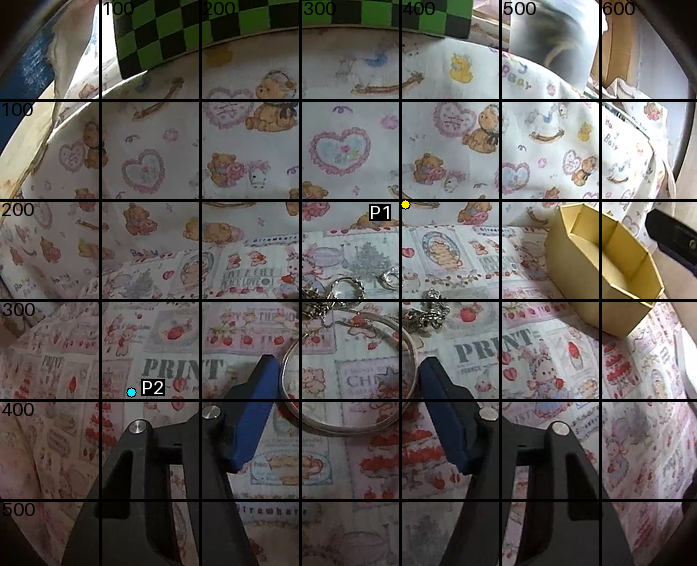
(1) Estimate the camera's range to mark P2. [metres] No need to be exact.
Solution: about 0.11 metres
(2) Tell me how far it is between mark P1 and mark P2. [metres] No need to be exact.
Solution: about 0.22 metres
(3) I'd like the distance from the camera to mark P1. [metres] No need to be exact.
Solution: about 0.18 metres
